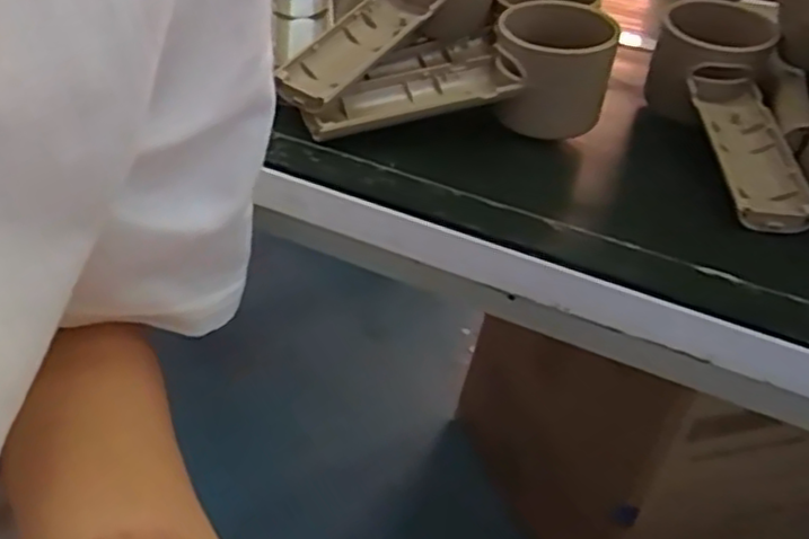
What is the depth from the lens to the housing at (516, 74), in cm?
38.5
